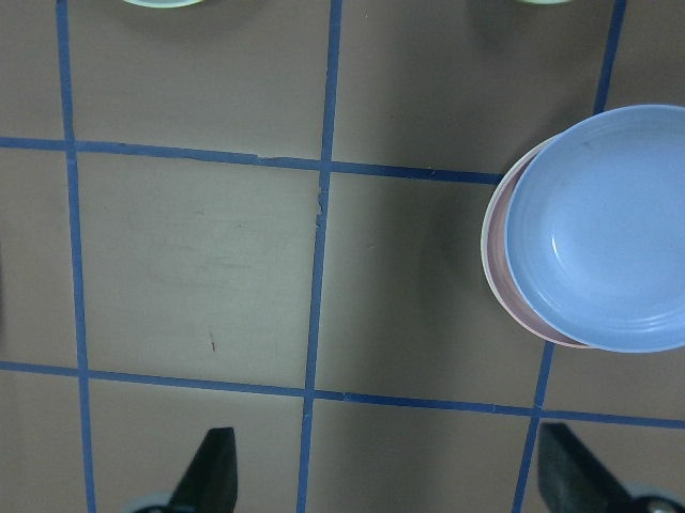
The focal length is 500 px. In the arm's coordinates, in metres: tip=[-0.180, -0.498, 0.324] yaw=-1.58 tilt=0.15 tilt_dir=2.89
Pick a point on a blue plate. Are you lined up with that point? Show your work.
Blue plate: at (595, 229)
Spot straight below the gripper: (370, 233)
Gap right in the image: about 0.211 m
Gap up in the image: about 0.006 m
Image right, in the arm's axes = (cos(yaw), sin(yaw)) = (cos(-1.58), sin(-1.58)) = (-0.009, -1.000)
Image up, in the arm's axes = (-sin(yaw), cos(yaw)) = (1.000, -0.009)
Move = gap right * image right + gap up * image up = 0.211 * (-0.009, -1.000) + 0.006 * (1.000, -0.009) = (0.004, -0.211) m
Goal = tip + move = (-0.180, -0.498) + (0.004, -0.211) = (-0.176, -0.709) m
Distance to move = sqrt(0.004^2 + (-0.211)^2) = 0.211 m
Lined up (within 0.02 m)? 0.211 >= 0.02, so no
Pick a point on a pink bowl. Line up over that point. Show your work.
Pink bowl: at (496, 266)
Spot straight below the gripper: (370, 233)
Gap right in the image: about 0.116 m
Gap up in the image: about -0.026 m
Image right, in the arm's axes = (cos(yaw), sin(yaw)) = (cos(-1.58), sin(-1.58)) = (-0.009, -1.000)
Image up, in the arm's axes = (-sin(yaw), cos(yaw)) = (1.000, -0.009)
Move = gap right * image right + gap up * image up = 0.116 * (-0.009, -1.000) + (-0.026) * (1.000, -0.009) = (-0.027, -0.116) m
Goal = tip + move = (-0.180, -0.498) + (-0.027, -0.116) = (-0.207, -0.614) m
Distance to move = sqrt((-0.027)^2 + (-0.116)^2) = 0.119 m
Lined up already (within 0.02 m)? 0.119 >= 0.02, so no
